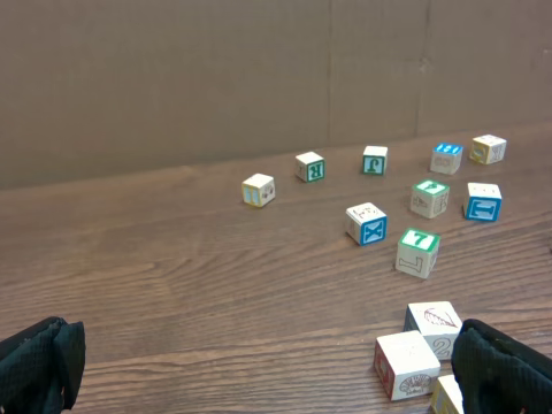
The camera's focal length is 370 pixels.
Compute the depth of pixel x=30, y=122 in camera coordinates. Roughly 574mm.
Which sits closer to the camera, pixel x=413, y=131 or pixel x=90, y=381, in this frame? Pixel x=90, y=381.
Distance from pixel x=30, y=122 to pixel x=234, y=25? Roughly 358mm.
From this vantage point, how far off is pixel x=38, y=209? Roughly 520mm.
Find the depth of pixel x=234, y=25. Roughly 530mm.
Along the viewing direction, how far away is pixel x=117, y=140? Roughly 601mm.
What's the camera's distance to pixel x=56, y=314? Roughly 336mm.
